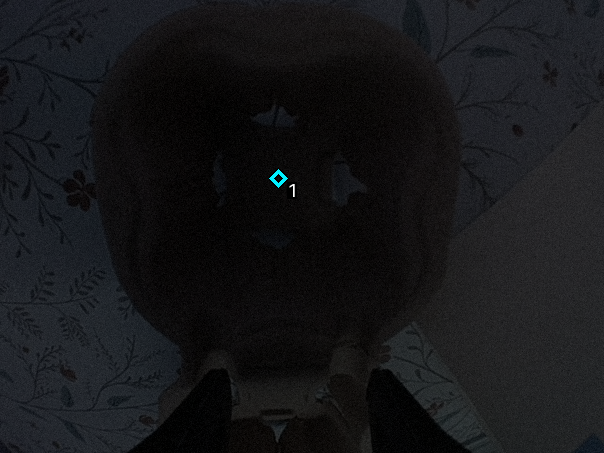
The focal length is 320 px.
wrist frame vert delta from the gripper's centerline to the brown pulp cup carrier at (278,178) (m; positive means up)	+0.050
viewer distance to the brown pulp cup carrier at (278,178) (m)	0.120
